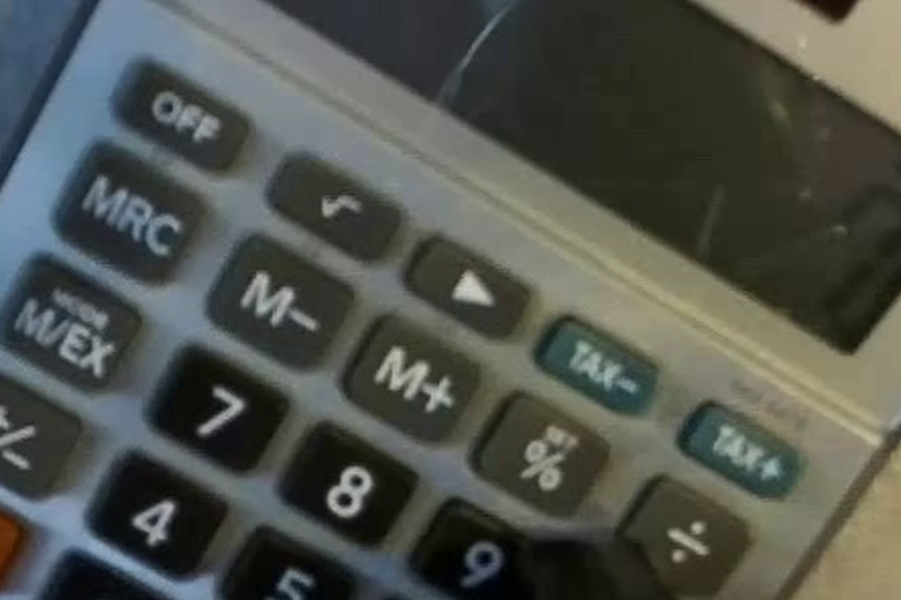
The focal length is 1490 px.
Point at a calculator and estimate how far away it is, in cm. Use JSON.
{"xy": [336, 216], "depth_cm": 16.5}
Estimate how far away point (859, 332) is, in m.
0.17
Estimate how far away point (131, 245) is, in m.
0.17
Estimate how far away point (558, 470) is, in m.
0.17
